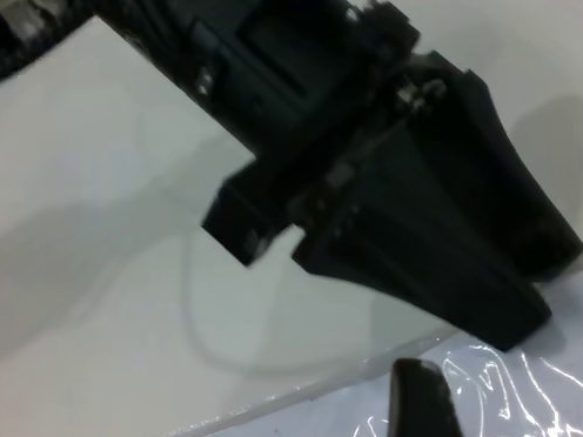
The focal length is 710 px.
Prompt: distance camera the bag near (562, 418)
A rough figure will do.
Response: about 24 centimeters

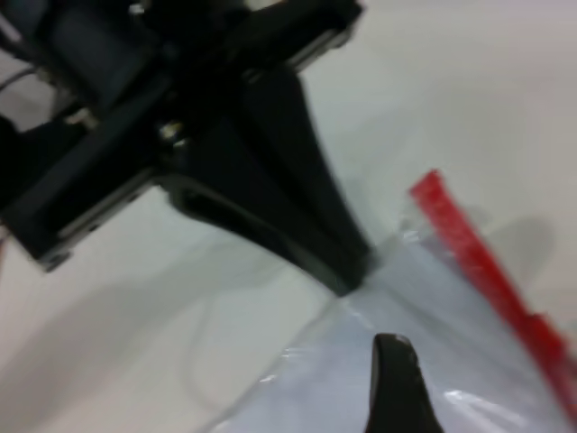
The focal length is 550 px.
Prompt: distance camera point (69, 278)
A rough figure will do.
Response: about 54 centimeters

